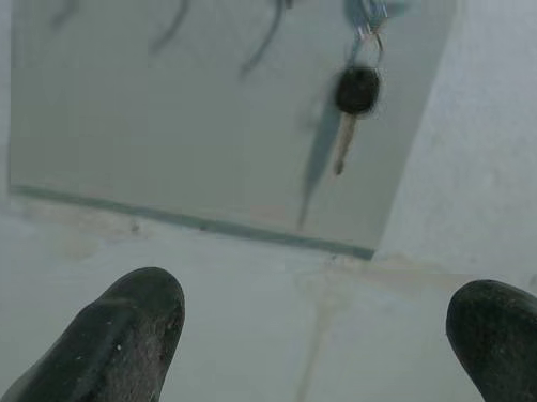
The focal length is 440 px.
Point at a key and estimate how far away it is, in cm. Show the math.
Location: (356, 93)
Endpoints: (337, 154), (366, 67)
Apparent size = √((366 − 337)² + (154 − 67)²) = 92 px
True size ≈ 6.6 cm
Depth = focal length × true size ÷ apparent size = 440 × 6.6 ÷ 92 = 31.6 cm
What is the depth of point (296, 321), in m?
0.40
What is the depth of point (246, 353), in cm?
39.9
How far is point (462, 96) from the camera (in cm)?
34.4
